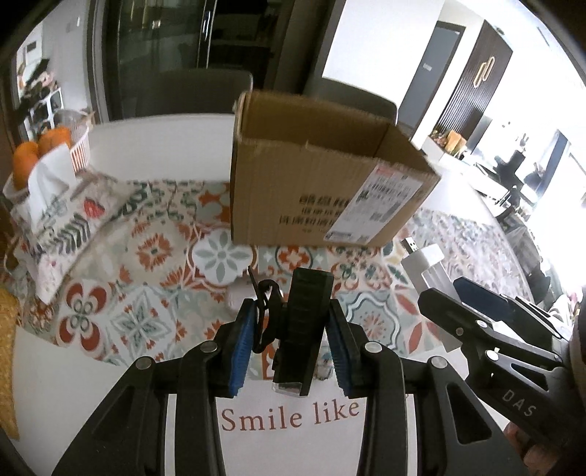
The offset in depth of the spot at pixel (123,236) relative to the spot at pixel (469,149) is -192 cm.
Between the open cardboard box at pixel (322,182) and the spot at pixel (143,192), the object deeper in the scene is the spot at pixel (143,192).
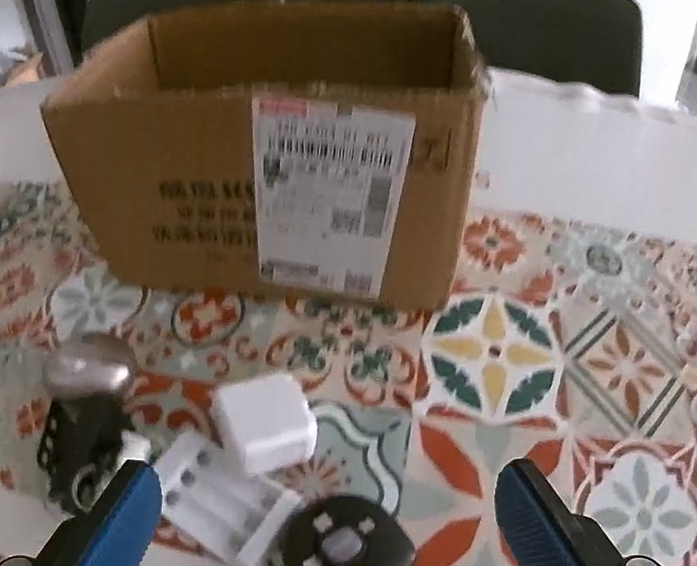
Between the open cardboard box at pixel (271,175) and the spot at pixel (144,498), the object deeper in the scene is the open cardboard box at pixel (271,175).
